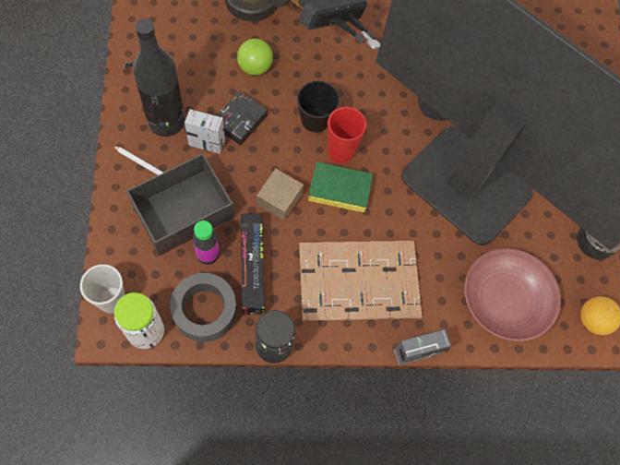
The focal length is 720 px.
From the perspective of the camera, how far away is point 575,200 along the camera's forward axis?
1.210 m

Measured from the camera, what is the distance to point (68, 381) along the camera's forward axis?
6.544 ft

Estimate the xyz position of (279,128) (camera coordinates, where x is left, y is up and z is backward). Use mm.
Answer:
(63, 210, -1448)

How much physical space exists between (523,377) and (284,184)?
1.113 m

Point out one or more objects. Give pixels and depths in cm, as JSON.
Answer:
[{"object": "bottle", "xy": [206, 243], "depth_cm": 123.9}, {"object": "bowl", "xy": [512, 294], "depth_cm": 134.8}, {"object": "box", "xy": [280, 194], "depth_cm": 134.5}, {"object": "sponge", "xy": [340, 186], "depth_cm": 137.8}]

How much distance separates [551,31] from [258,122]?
619 mm

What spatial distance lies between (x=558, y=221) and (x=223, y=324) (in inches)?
26.70

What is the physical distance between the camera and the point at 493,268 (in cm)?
135.6

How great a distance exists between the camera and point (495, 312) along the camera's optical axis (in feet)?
4.374

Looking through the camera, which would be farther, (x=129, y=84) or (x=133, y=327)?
(x=129, y=84)

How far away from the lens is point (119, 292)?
120.2 cm

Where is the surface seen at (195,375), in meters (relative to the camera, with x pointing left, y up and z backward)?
(0.327, -0.408, -2.026)

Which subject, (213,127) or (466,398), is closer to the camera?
(213,127)

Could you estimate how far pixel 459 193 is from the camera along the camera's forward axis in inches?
55.32

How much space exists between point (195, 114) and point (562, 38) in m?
0.662

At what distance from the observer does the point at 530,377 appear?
2.093 m

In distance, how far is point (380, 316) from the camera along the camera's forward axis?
130.9 cm
